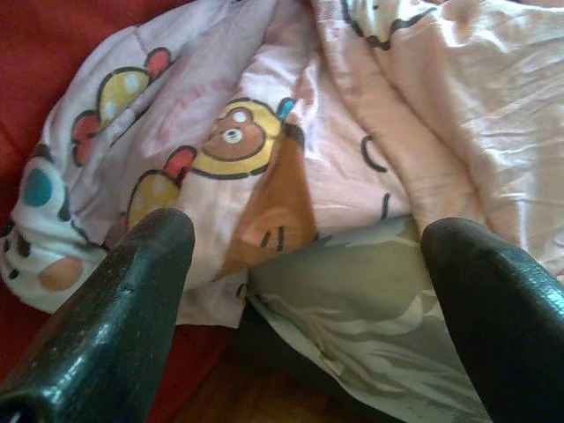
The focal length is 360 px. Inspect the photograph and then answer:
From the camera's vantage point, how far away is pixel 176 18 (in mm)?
358

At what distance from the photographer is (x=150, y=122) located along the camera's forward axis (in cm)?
29.6

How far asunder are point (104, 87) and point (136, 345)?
0.292 metres

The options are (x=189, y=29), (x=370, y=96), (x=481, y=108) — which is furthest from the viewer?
(x=189, y=29)

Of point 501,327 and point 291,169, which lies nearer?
point 501,327

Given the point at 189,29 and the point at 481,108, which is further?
the point at 189,29

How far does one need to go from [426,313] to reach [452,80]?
172mm

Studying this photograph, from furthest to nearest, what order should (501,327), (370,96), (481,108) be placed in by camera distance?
1. (370,96)
2. (481,108)
3. (501,327)

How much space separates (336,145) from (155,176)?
14.1 cm

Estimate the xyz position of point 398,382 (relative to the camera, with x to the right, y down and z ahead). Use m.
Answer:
(0.111, 0.159, 0.331)

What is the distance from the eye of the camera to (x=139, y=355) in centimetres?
6.4

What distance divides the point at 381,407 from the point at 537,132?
306 millimetres

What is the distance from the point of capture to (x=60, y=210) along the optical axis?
0.273 meters

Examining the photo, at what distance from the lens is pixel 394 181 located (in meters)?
0.262

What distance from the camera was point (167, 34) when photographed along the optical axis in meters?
0.339

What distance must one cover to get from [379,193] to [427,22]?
0.150 meters

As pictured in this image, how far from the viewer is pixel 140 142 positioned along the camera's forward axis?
0.292 metres

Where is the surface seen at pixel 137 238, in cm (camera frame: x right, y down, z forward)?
(-3.1, 0.6, 7.8)

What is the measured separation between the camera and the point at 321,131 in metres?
0.274

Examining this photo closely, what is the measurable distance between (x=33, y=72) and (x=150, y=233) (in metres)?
0.278

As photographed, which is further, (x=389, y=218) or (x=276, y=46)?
(x=276, y=46)

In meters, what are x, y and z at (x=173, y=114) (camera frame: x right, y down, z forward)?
(-0.089, -0.081, 0.295)

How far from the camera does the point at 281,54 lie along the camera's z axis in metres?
0.322
